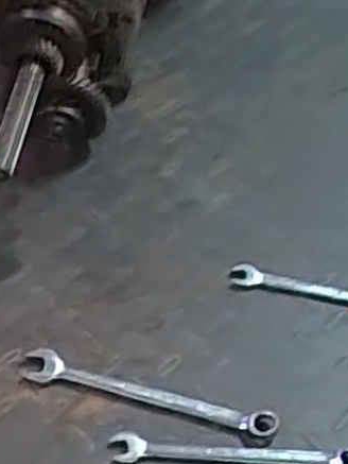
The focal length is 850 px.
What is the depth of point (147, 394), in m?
0.575
